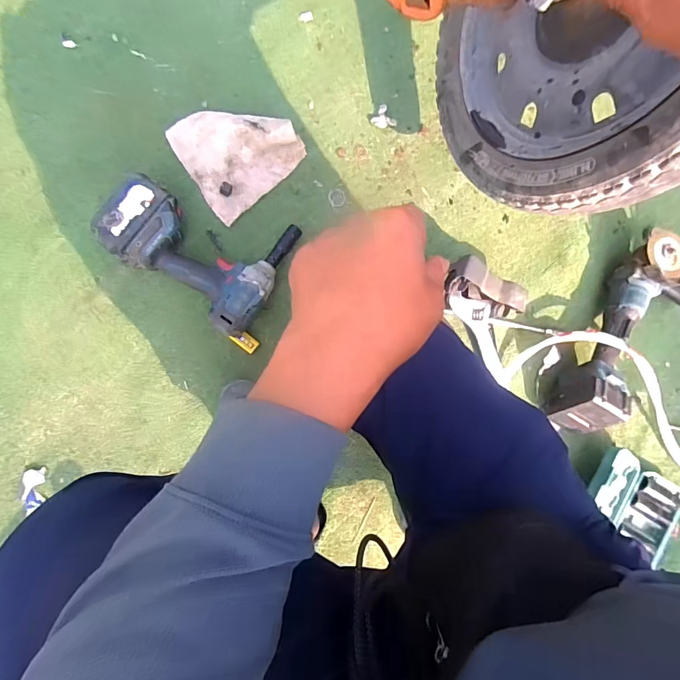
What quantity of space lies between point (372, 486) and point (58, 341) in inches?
22.97

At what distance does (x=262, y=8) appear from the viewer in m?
0.720

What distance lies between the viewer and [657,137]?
36.9 cm

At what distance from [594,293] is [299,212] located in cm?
58.1

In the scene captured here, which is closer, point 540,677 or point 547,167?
point 540,677

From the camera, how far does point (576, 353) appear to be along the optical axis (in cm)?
76.5

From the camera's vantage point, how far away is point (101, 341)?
659 mm

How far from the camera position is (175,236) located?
63.1 cm

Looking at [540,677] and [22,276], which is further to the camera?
[22,276]

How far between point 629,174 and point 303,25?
0.631 meters

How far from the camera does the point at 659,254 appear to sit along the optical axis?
697 mm

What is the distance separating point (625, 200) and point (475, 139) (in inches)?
8.41

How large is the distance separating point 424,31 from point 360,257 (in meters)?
0.750

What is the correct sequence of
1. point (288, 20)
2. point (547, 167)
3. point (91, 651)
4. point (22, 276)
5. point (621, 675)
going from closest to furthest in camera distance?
point (91, 651) < point (621, 675) < point (547, 167) < point (22, 276) < point (288, 20)

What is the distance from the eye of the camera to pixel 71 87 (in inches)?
26.33

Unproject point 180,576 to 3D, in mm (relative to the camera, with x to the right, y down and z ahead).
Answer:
(-63, 93, 157)

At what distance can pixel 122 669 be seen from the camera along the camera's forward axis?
15.1 cm

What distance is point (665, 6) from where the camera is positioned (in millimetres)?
213

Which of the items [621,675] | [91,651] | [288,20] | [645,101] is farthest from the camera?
[288,20]

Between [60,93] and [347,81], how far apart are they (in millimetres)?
484

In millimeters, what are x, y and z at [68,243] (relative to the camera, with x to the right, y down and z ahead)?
(-437, -155, 647)

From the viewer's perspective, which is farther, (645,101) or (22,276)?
(22,276)

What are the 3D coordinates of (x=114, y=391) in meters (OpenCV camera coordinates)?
(-0.378, 0.086, 0.674)
